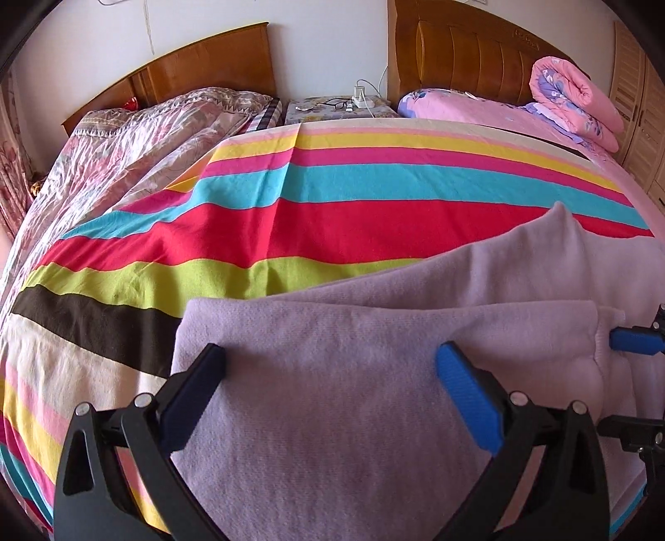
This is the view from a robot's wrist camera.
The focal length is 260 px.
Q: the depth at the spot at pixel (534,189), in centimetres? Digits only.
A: 22.6
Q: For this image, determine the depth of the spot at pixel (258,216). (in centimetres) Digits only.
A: 20.6
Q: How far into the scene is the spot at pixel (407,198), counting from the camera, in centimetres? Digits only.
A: 21.1
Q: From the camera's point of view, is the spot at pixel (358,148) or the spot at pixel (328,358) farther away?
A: spot at pixel (358,148)
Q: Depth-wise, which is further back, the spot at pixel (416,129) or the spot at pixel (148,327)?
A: spot at pixel (416,129)
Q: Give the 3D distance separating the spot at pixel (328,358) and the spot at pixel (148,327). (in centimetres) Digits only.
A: 13.2
